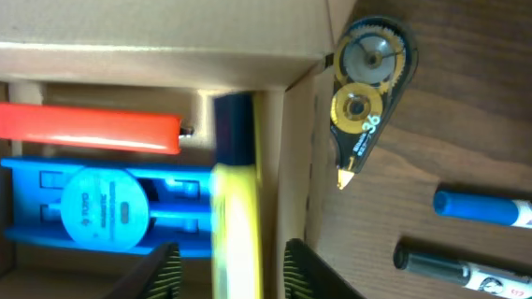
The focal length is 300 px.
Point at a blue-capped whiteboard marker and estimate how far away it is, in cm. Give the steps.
Location: (485, 208)
Opposite edges: (481, 220), (484, 195)
Apparent size = √((484 - 481)² + (220 - 195)²) = 25 px
Physical size ≈ 1.5 cm
Depth = focal length · physical size / apparent size = 300 · 1.5 / 25 = 18.0 cm
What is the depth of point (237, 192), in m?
0.150
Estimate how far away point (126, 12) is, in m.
0.107
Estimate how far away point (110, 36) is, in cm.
10.4
